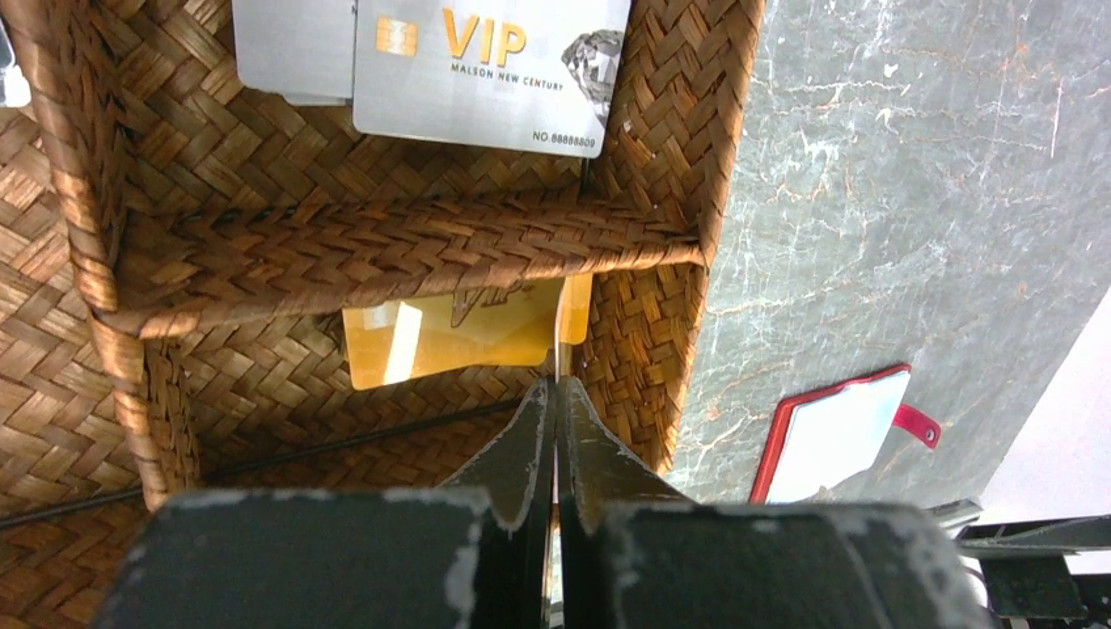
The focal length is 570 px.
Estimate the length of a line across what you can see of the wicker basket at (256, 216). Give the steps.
Physical span ≈ 15.2 cm
Edge pixels: (71, 254), (713, 254)
Span in pixels = 713 − 71 = 642 px
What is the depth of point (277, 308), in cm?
11.6
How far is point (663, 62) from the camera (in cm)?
17.9
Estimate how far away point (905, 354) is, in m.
0.455
